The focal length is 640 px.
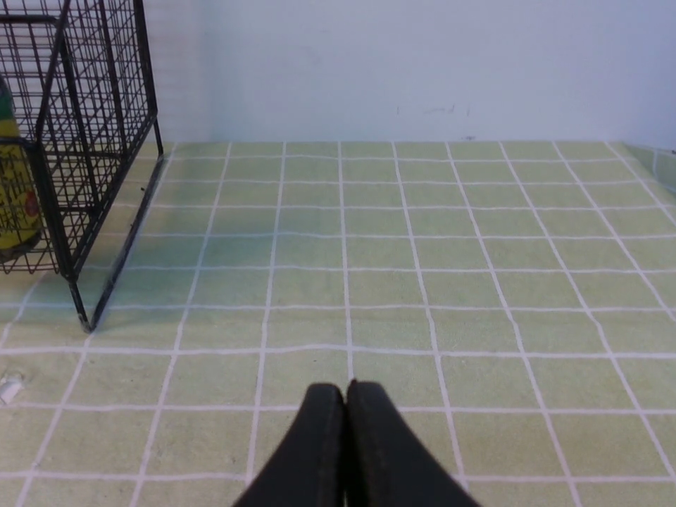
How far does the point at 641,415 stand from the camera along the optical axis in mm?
335

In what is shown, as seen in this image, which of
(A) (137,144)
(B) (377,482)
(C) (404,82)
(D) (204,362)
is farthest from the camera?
(C) (404,82)

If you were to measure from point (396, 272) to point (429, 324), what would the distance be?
56 millimetres

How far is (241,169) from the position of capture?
0.555m

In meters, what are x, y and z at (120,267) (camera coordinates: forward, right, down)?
(0.425, -0.146, 0.009)

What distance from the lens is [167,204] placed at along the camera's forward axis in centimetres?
49.9

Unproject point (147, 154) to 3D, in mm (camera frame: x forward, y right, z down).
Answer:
(560, -167, -87)

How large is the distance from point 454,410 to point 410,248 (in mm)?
153

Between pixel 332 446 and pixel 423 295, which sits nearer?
pixel 332 446

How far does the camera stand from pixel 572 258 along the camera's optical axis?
1.500 ft

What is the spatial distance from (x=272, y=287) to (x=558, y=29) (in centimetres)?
34.7

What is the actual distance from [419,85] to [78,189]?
31.3 centimetres

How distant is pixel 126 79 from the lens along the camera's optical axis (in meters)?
0.486

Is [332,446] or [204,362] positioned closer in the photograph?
[332,446]

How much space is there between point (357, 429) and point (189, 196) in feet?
1.442

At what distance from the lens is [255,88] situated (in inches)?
22.63

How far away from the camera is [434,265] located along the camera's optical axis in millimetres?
442

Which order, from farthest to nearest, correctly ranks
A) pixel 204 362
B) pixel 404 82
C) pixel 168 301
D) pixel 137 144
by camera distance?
pixel 404 82
pixel 137 144
pixel 168 301
pixel 204 362

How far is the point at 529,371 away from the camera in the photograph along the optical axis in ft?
1.175

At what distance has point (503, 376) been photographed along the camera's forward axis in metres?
0.354

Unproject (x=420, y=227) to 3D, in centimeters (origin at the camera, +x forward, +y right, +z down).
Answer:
(48.4, 6.2, -1.9)

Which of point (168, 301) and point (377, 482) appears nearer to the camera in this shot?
point (377, 482)

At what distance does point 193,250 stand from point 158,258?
0.025 meters
